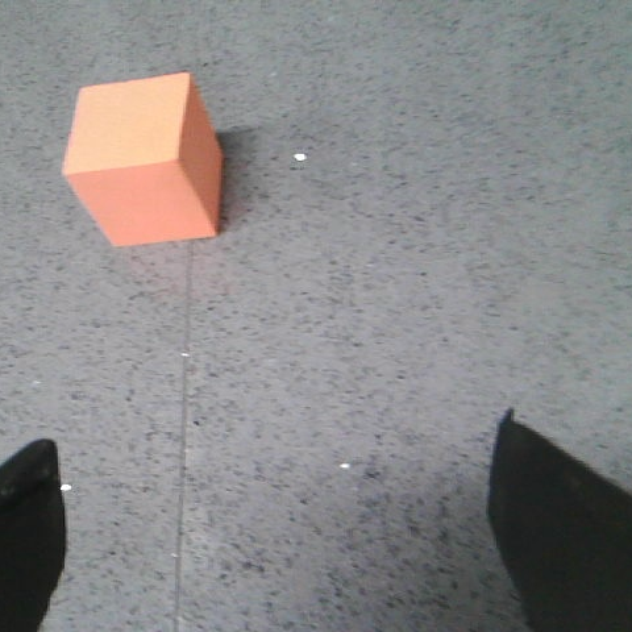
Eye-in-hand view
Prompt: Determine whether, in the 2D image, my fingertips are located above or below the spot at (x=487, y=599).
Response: The fingertips appear above the spot at (x=487, y=599) in the 2D image.

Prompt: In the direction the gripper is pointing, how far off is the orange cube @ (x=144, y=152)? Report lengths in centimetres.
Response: Roughly 22.1 centimetres ahead of the tips.

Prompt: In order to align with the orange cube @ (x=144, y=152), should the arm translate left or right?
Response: I'd say left.

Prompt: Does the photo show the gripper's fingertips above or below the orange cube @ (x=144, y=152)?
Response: The gripper's fingertips appear below the orange cube @ (x=144, y=152) in the photo.

